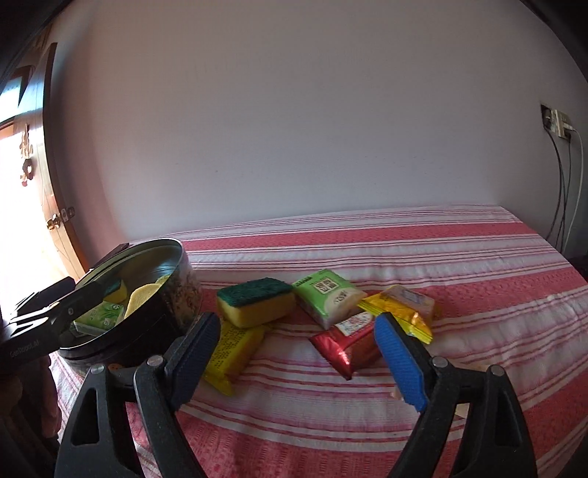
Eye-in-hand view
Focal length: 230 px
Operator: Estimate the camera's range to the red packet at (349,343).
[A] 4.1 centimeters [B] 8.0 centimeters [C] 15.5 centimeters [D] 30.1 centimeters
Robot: [C]
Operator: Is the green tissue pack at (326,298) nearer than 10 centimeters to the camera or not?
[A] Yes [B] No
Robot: [B]
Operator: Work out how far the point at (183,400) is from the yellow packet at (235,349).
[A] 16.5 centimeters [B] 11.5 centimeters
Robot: [B]
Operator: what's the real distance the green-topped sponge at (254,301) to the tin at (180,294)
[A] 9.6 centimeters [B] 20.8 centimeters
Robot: [A]
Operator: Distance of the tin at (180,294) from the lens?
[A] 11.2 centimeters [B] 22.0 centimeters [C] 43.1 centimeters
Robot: [B]
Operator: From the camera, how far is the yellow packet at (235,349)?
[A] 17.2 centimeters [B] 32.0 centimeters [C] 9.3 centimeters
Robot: [A]
